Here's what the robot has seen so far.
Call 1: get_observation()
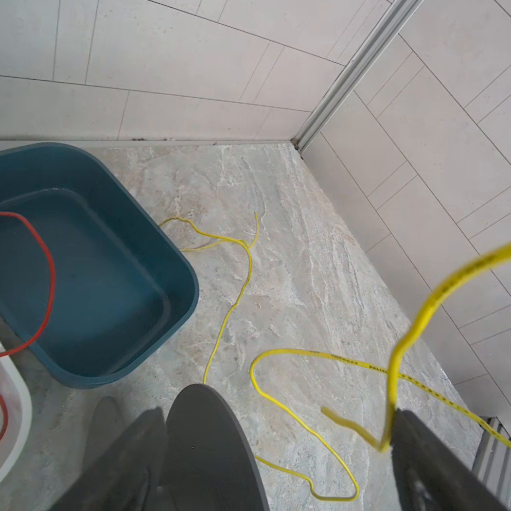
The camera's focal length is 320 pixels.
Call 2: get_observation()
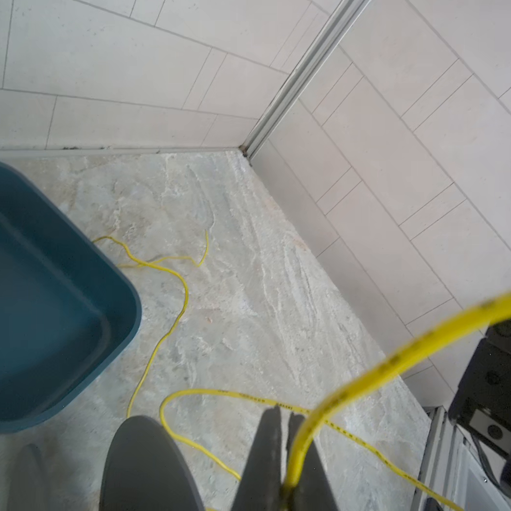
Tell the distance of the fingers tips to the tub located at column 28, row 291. 0.369 m in a straight line.
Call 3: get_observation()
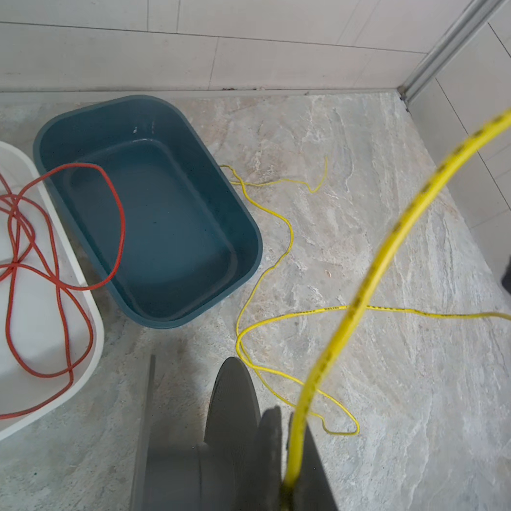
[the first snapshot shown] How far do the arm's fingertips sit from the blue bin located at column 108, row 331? The fingertips are 0.324 m from the blue bin located at column 108, row 331.
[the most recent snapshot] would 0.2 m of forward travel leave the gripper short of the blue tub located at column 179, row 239 yes
